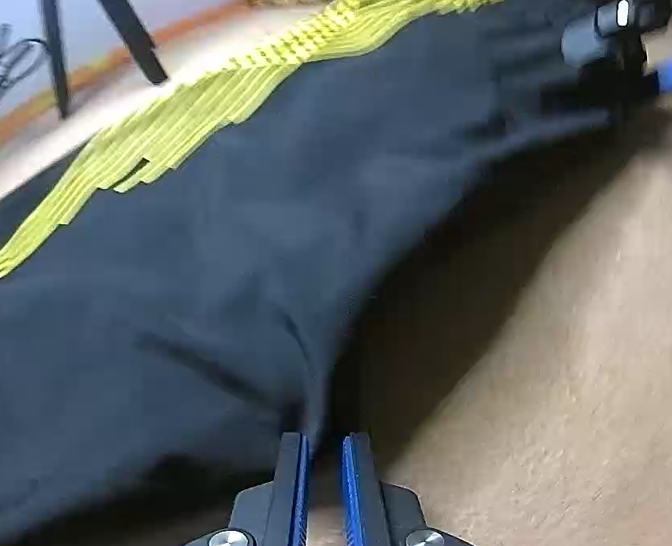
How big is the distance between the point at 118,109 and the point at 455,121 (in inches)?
8.53

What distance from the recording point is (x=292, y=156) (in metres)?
0.188

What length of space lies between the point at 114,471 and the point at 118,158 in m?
0.172

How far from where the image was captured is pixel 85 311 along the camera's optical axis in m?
0.165

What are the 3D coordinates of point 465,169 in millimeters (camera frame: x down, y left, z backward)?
(-35, -43, -159)

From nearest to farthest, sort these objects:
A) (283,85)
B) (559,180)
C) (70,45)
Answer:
(559,180) < (283,85) < (70,45)

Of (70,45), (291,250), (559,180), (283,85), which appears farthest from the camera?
(70,45)

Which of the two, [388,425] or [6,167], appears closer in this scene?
[388,425]

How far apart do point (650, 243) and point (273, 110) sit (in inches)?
6.79

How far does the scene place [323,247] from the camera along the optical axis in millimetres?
150

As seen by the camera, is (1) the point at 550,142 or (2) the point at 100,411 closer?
(2) the point at 100,411

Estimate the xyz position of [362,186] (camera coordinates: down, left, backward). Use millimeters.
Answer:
(-30, -9, -166)

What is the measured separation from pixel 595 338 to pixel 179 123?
21.5 centimetres

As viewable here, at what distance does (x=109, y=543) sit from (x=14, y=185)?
23.8 centimetres

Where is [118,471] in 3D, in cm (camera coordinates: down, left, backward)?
(5.4, 6.0, -11.7)

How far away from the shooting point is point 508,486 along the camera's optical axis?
0.367 feet

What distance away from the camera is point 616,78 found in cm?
18.8

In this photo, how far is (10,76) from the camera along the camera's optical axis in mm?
313

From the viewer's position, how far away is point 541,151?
175 mm

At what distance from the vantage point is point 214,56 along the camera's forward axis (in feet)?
0.979

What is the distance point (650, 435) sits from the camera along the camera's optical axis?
11.0 cm

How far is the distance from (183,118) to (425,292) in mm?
163

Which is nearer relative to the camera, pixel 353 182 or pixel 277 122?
pixel 353 182
